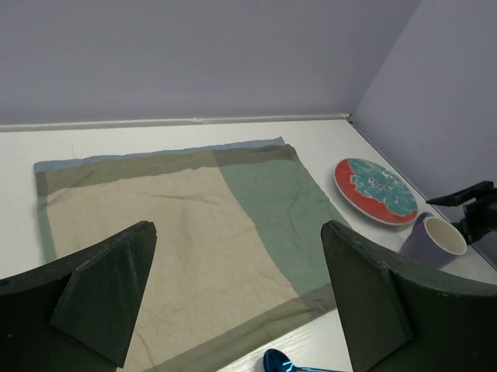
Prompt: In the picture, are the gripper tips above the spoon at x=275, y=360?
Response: yes

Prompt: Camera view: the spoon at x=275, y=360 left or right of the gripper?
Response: right

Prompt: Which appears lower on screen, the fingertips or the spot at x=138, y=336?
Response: the spot at x=138, y=336

